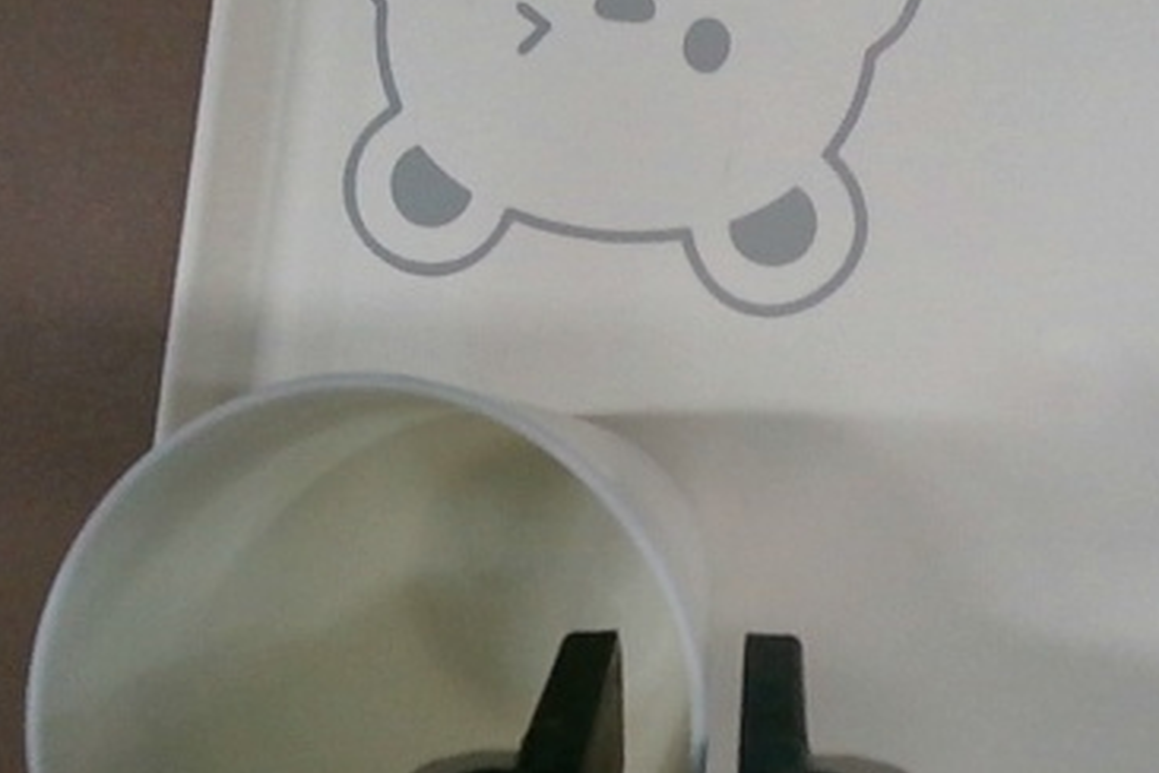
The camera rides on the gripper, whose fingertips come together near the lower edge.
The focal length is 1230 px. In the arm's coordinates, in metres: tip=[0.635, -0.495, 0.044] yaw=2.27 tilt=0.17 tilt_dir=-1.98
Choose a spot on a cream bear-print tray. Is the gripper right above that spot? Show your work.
Cream bear-print tray: at (1135, 191)
Where the gripper would land: (677, 750)
Gap right in the image ≈ 0.073 m
Gap up in the image ≈ 0.079 m
Image right, in the arm's axes = (cos(yaw), sin(yaw)) = (cos(2.27), sin(2.27)) = (-0.644, 0.765)
Image up, in the arm's axes = (-sin(yaw), cos(yaw)) = (-0.765, -0.644)
Move = gap right × image right + gap up × image up = 0.073 × (-0.644, 0.765) + 0.079 × (-0.765, -0.644) = (-0.107, 0.005) m
Target = tip + move = (0.635, -0.495) + (-0.107, 0.005) = (0.528, -0.490) m
Distance to move = √((-0.107)² + 0.005²) = 0.107 m
Lined up (within 0.02 m)? 0.107 ≥ 0.02, so no
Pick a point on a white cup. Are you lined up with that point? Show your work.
White cup: at (324, 597)
Where the gripper would land: (677, 750)
Gap right in the image ≈ -0.055 m
Gap up in the image ≈ 0.017 m
Image right, in the arm's axes = (cos(yaw), sin(yaw)) = (cos(2.27), sin(2.27)) = (-0.644, 0.765)
Image up, in the arm's axes = (-sin(yaw), cos(yaw)) = (-0.765, -0.644)
Move = gap right × image right + gap up × image up = -0.055 × (-0.644, 0.765) + 0.017 × (-0.765, -0.644) = (0.022, -0.053) m
Target = tip + move = (0.635, -0.495) + (0.022, -0.053) = (0.657, -0.548) m
Distance to move = √(0.022² + (-0.053)²) = 0.057 m
Lined up (within 0.02 m)? 0.057 ≥ 0.02, so no
